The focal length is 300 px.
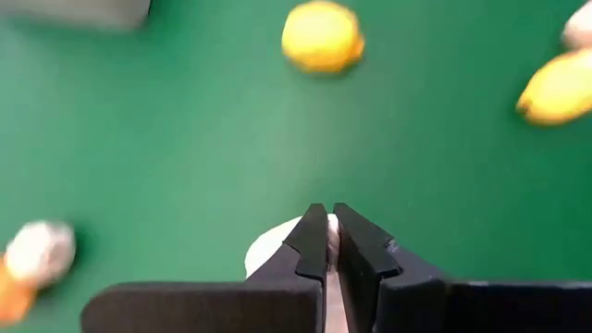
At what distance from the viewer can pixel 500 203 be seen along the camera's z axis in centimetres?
26.4

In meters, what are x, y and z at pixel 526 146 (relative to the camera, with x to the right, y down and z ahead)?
(0.205, -0.021, 0.266)

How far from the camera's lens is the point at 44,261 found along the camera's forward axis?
0.252m

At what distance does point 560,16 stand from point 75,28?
0.465 meters

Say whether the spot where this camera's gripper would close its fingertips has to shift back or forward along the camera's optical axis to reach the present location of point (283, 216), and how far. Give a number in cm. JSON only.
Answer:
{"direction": "forward", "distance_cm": 16.4}

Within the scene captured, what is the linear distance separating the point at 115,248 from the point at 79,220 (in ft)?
0.148

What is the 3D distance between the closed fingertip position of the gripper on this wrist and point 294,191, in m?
0.166

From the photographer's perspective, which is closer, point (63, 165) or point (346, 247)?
point (346, 247)

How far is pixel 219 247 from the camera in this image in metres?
0.274

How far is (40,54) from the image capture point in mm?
297

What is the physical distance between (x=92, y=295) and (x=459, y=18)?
43.1 centimetres

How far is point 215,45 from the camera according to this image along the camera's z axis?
0.948ft

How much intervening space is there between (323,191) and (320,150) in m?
0.038

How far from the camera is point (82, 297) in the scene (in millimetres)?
277

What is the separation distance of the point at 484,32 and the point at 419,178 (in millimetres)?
150

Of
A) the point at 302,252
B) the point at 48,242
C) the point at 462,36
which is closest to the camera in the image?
the point at 302,252

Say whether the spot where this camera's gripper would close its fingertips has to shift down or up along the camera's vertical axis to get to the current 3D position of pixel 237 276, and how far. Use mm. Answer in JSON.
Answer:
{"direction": "down", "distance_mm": 78}

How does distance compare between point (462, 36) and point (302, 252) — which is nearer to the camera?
point (302, 252)

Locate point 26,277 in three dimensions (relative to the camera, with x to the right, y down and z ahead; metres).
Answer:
(-0.228, 0.090, 0.248)

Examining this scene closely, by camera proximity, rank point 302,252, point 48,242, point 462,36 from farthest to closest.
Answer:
point 462,36
point 48,242
point 302,252

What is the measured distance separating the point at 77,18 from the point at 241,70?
0.565ft

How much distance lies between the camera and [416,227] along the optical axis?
0.267 m

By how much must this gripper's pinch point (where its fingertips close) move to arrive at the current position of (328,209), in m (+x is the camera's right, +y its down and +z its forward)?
(0.017, 0.017, 0.162)

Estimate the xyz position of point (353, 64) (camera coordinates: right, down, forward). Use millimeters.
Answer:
(52, -99, 280)

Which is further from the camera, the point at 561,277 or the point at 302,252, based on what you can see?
the point at 561,277

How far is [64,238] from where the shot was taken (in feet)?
0.865

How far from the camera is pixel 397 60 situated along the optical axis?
0.279 meters
